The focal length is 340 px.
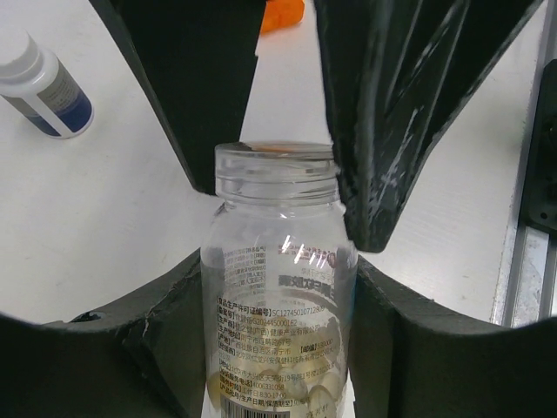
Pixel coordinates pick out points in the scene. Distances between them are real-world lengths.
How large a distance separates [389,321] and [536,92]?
40.0 centimetres

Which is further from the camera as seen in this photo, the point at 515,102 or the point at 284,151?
the point at 515,102

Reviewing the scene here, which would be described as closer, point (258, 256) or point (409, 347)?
point (409, 347)

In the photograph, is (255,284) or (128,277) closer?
(255,284)

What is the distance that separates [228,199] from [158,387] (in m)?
0.049

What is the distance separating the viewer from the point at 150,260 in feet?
0.914

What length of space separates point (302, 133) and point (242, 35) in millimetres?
204

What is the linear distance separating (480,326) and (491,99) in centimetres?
36.3

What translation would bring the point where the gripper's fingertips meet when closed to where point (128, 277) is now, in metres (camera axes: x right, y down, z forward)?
(-0.121, 0.034, 0.124)

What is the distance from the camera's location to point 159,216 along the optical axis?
0.291 metres

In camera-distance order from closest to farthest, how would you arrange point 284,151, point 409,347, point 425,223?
point 409,347, point 284,151, point 425,223

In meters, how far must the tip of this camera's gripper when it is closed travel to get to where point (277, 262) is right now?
0.060

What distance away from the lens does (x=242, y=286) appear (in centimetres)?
9.2

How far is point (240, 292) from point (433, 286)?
0.241 meters

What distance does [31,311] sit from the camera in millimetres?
262

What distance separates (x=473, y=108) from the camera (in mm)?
343

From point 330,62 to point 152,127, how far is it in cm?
29.2

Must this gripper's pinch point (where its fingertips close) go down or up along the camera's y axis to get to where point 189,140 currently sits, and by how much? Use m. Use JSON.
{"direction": "up", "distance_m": 0.043}

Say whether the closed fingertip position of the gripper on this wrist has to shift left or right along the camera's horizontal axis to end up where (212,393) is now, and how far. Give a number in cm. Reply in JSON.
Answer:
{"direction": "left", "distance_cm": 2.1}

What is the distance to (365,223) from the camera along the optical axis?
0.253ft

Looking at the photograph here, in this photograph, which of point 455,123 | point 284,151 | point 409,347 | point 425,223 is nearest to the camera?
point 409,347

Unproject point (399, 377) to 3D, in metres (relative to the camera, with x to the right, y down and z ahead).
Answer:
(0.025, 0.034, 0.070)

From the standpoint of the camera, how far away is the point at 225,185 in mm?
95

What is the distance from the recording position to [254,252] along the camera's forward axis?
0.091 meters

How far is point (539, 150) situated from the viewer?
0.324 m

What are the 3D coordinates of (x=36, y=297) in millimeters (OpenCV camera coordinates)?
(-190, 67, 265)

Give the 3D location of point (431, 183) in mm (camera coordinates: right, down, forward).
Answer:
(141, -27, 314)
